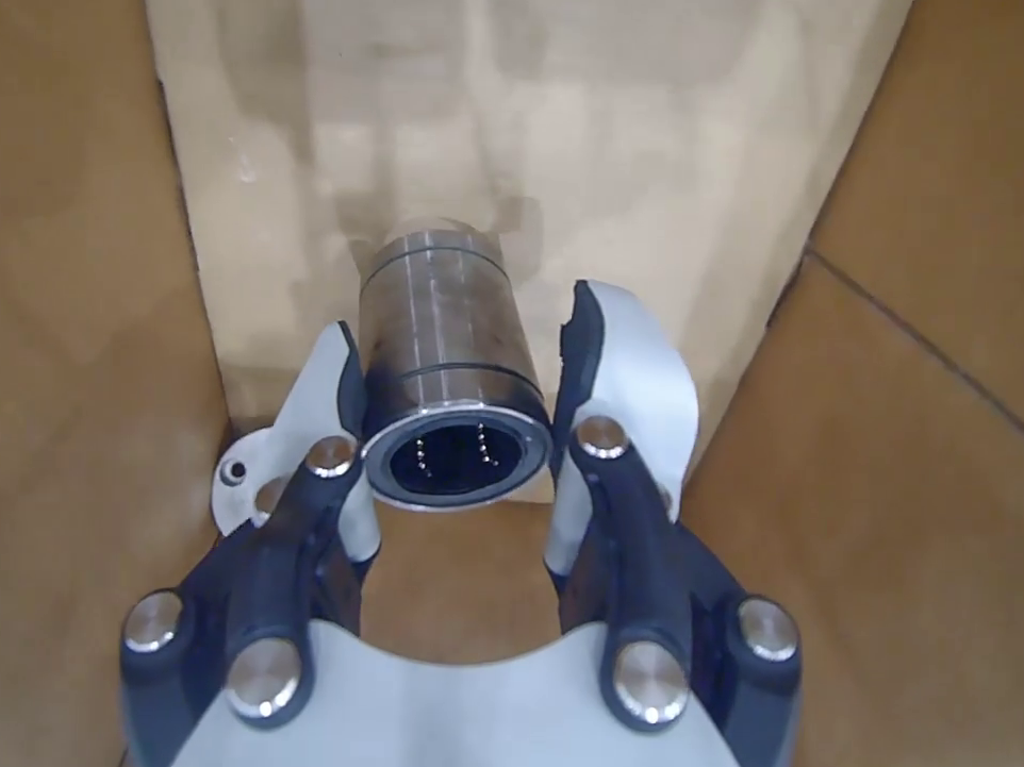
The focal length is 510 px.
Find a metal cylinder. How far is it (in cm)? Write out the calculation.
Position in the image: (426, 280)
Edge pixels: (407, 234), (471, 505)
Apparent size = √((471 - 407)² + (505 - 234)²) = 278 px
Physical size ≈ 7.4 cm
Distance from the camera = focal length × physical size / apparent size = 510 × 7.4 / 278 = 13.6 cm
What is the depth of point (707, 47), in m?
0.140
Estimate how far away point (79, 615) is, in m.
0.138
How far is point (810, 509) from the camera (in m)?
0.162
